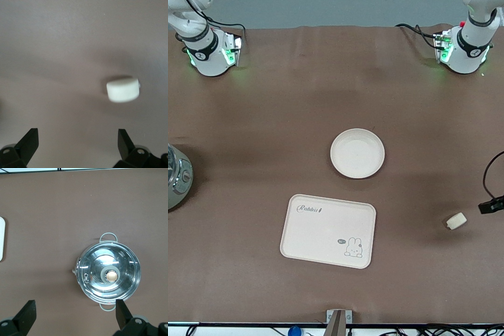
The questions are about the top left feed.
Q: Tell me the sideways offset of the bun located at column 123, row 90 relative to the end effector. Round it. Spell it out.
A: Three inches to the right.
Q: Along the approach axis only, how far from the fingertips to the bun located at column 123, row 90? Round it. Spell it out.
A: Four inches.
